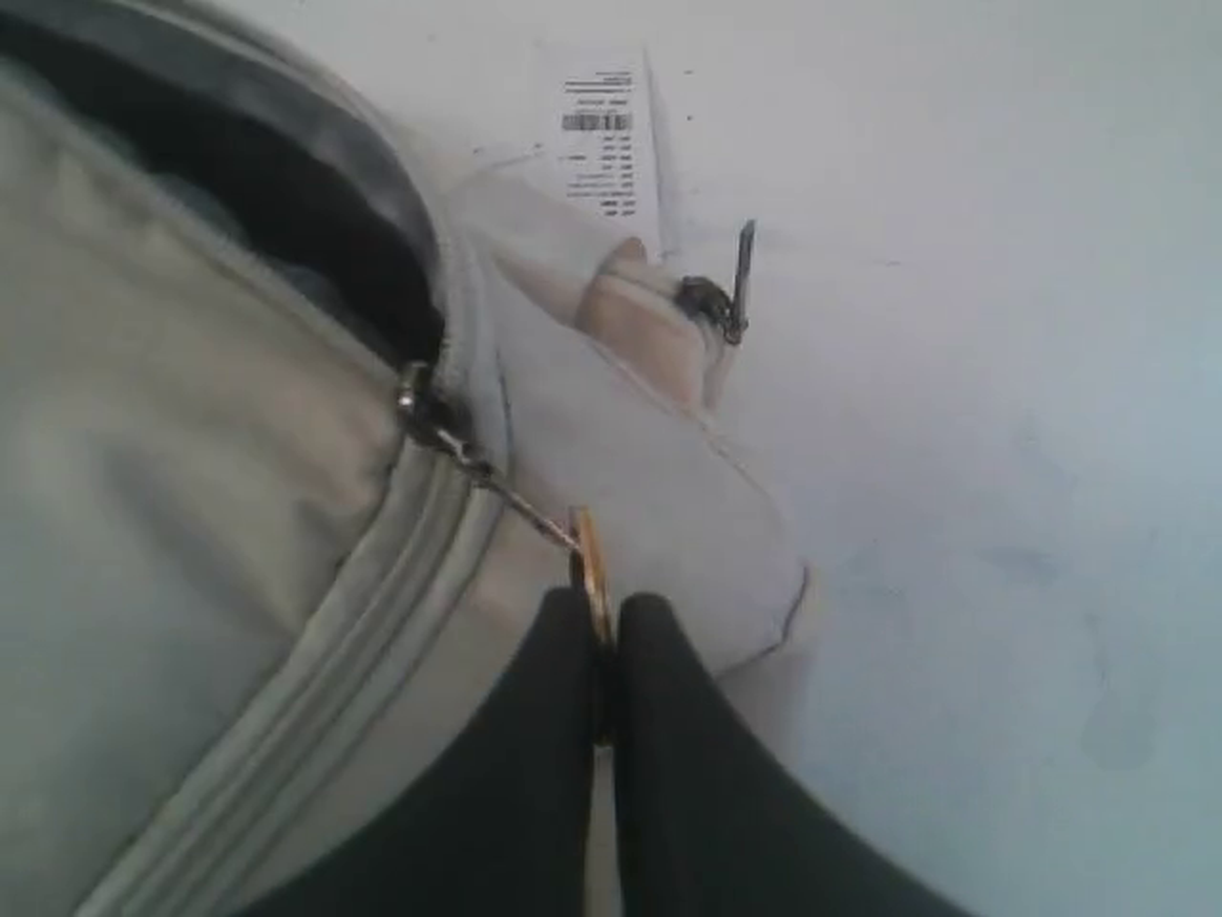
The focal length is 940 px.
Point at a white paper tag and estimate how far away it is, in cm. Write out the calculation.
Position in the image: (596, 86)
Edge pixels: (547, 155), (653, 148)
Apparent size = √((653 − 547)² + (155 − 148)²) = 106 px
Physical size ≈ 4.6 cm
Depth = focal length × physical size / apparent size = 940 × 4.6 / 106 = 40.8 cm
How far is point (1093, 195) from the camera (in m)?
0.419
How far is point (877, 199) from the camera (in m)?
0.410
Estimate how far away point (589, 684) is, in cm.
9.7
